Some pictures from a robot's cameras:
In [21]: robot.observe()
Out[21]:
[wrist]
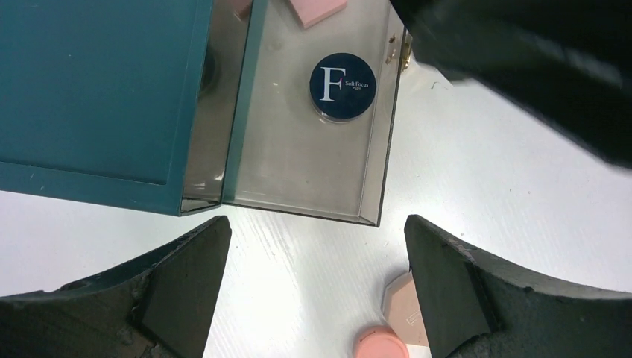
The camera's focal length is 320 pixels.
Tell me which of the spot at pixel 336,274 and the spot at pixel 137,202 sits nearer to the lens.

spot at pixel 137,202

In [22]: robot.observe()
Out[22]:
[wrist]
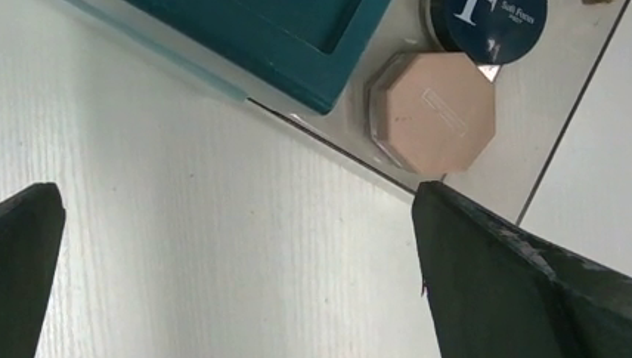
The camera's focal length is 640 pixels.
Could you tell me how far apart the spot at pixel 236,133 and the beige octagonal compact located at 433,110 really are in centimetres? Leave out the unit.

10.4

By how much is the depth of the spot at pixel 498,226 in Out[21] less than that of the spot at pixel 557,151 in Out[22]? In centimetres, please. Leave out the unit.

6.6

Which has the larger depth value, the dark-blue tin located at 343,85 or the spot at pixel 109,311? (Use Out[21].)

dark-blue tin located at 343,85

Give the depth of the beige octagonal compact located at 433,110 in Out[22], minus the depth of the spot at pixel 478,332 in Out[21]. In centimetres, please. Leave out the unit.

25.9

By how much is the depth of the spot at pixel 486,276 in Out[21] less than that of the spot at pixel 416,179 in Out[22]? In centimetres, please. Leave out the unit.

29.8

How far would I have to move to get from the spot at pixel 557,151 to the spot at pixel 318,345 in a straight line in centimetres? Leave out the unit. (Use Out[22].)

18.4

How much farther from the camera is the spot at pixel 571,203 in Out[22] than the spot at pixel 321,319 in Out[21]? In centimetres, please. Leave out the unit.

8.1

